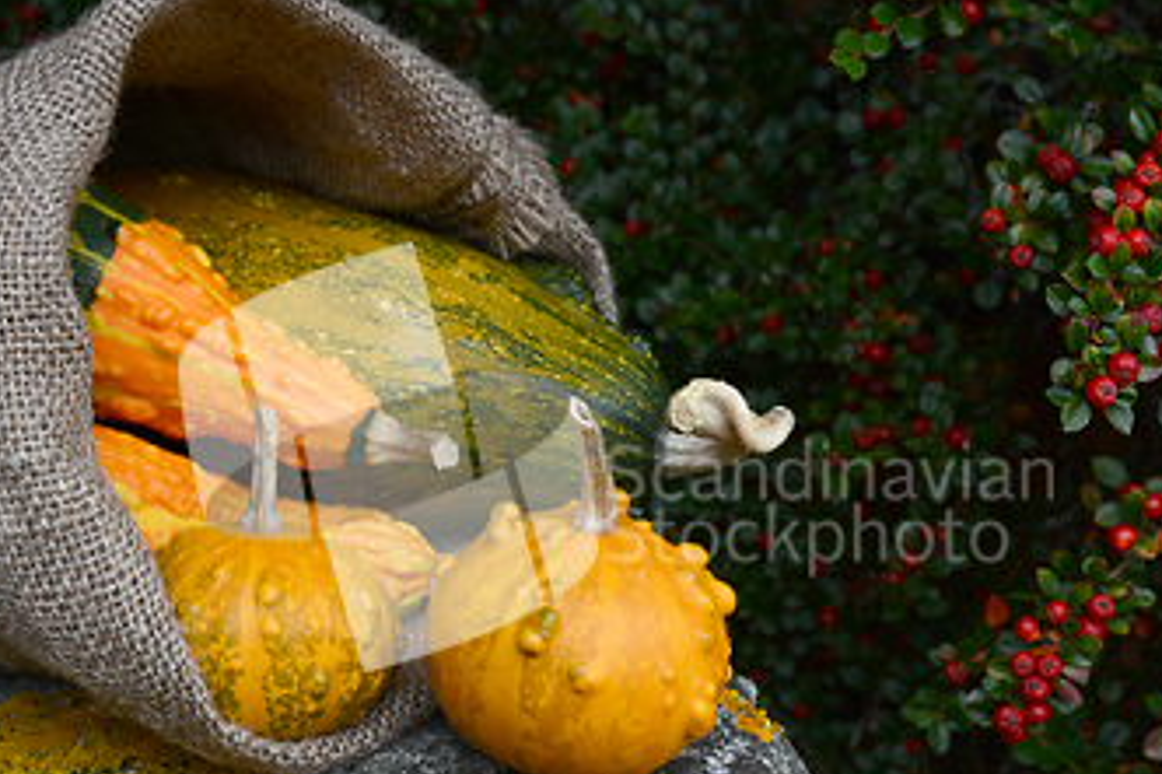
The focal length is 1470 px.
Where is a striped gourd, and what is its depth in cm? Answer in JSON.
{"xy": [442, 387], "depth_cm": 44.5}
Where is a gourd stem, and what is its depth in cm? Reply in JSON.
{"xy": [593, 474], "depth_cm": 38.7}
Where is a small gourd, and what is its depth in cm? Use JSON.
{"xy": [579, 635], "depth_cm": 36.4}
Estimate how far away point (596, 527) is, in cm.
38.9
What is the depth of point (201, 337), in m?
0.415
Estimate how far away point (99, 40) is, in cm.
38.5
